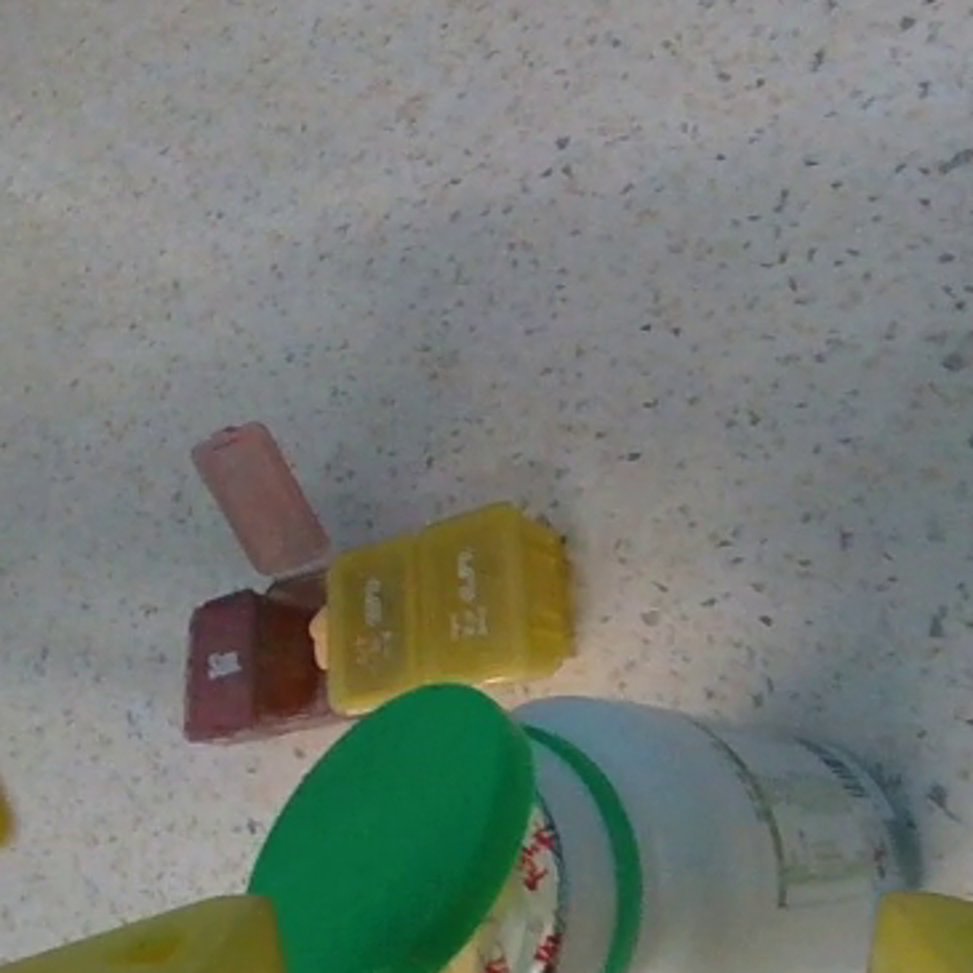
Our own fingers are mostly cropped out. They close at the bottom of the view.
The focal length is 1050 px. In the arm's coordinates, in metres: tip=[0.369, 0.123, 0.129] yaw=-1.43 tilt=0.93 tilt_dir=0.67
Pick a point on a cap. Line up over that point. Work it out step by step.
Cap: at (401, 849)
Spot straight below the gripper: (943, 915)
Error right in the picture ≈ -0.022 m
Error up in the picture ≈ 0.009 m
Picture right, in the arm's axes = (cos(yaw), sin(yaw)) = (cos(-1.43), sin(-1.43)) = (0.140, -0.990)
Picture up, in the arm's axes = (-sin(yaw), cos(yaw)) = (0.990, 0.140)
Move = error right * picture right + error up * picture up = -0.022 * (0.140, -0.990) + 0.009 * (0.990, 0.140) = (0.006, 0.023) m
Goal = tip + move = (0.369, 0.123) + (0.006, 0.023) = (0.375, 0.146) m
Length of the move = sqrt(0.006^2 + 0.023^2) = 0.024 m
Lined up to begin with (within 0.02 m)? 0.024 >= 0.02, so no
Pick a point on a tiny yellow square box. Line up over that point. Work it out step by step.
Tiny yellow square box: at (449, 609)
Spot straight below the gripper: (943, 915)
Error right in the picture ≈ -0.095 m
Error up in the picture ≈ 0.066 m
Picture right, in the arm's axes = (cos(yaw), sin(yaw)) = (cos(-1.43), sin(-1.43)) = (0.140, -0.990)
Picture up, in the arm's axes = (-sin(yaw), cos(yaw)) = (0.990, 0.140)
Move = error right * picture right + error up * picture up = -0.095 * (0.140, -0.990) + 0.066 * (0.990, 0.140) = (0.052, 0.103) m
Goal = tip + move = (0.369, 0.123) + (0.052, 0.103) = (0.421, 0.226) m
Length of the move = sqrt(0.052^2 + 0.103^2) = 0.115 m
Lined up to begin with (within 0.02 m)? 0.115 >= 0.02, so no
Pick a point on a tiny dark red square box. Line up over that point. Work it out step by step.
Tiny dark red square box: at (249, 670)
Spot straight below the gripper: (943, 915)
Error right in the picture ≈ -0.164 m
Error up in the picture ≈ 0.060 m
Picture right, in the arm's axes = (cos(yaw), sin(yaw)) = (cos(-1.43), sin(-1.43)) = (0.140, -0.990)
Picture up, in the arm's axes = (-sin(yaw), cos(yaw)) = (0.990, 0.140)
Move = error right * picture right + error up * picture up = -0.164 * (0.140, -0.990) + 0.060 * (0.990, 0.140) = (0.036, 0.171) m
Goal = tip + move = (0.369, 0.123) + (0.036, 0.171) = (0.405, 0.294) m
Length of the move = sqrt(0.036^2 + 0.171^2) = 0.175 m
Lined up to begin with (within 0.02 m)? 0.175 >= 0.02, so no
